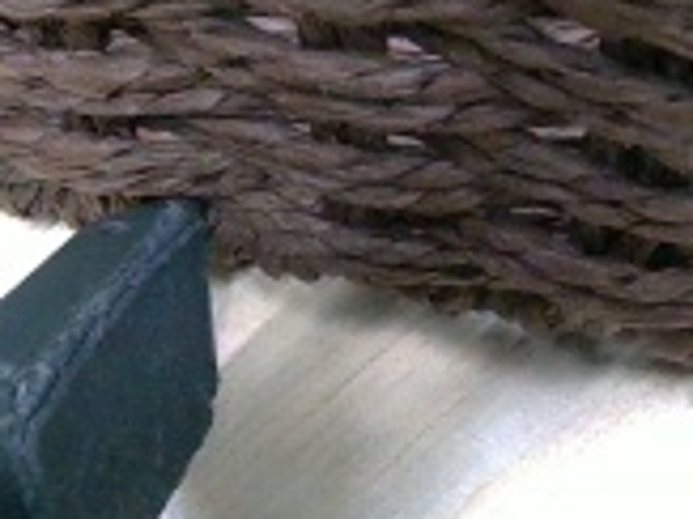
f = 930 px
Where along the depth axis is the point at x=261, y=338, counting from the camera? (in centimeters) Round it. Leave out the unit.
12
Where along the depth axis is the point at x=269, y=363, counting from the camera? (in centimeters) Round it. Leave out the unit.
12
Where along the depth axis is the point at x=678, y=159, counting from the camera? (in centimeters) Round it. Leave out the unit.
7
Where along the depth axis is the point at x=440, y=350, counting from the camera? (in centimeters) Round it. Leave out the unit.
13
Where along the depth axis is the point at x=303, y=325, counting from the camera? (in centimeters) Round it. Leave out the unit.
13
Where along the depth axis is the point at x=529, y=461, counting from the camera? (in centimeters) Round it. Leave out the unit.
13
